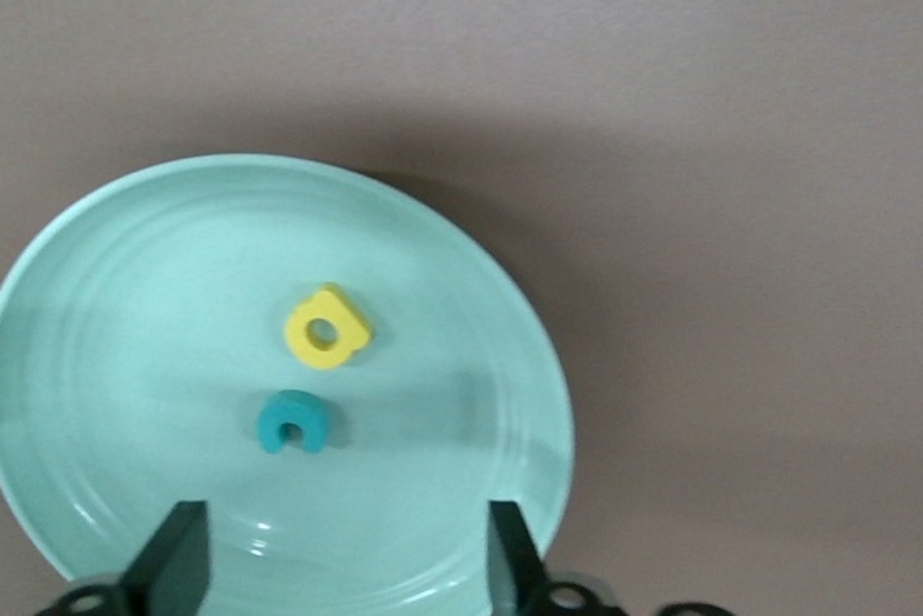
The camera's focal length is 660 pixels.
The end-effector-frame vertical offset from the gripper line to the green plate near (134,362) comes out to 2.8 centimetres up.
The forward distance from the fingertips along the tool axis to the green plate near (134,362) is 6.8 centimetres.
The arm's lateral step to align the jaws with the green plate near (134,362) is 7.9 centimetres left.
